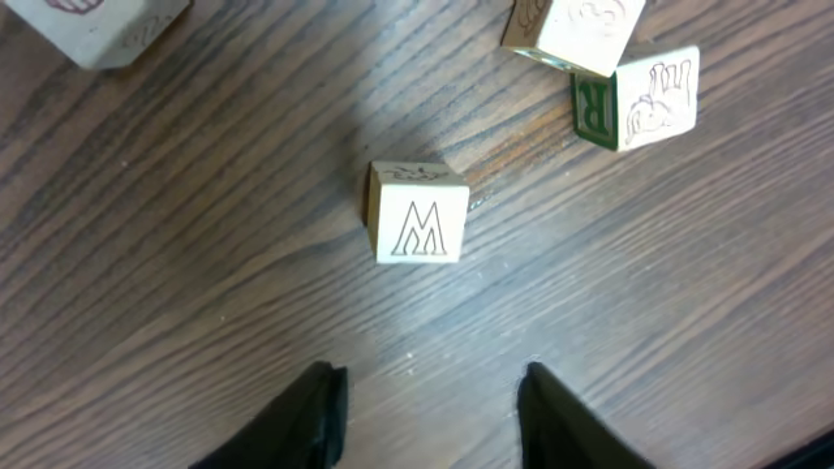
How far is the whitish letter cube seen at 418,201 from me, looking through this camera?
a: 5.3 centimeters
b: 14.2 centimeters
c: 23.2 centimeters
d: 8.7 centimeters
-> b: 14.2 centimeters
I need to point straight at the whitish letter cube seen at 418,201. How much left/right, how much up/down?
-> Right by 0.1 centimeters, up by 2.0 centimeters.
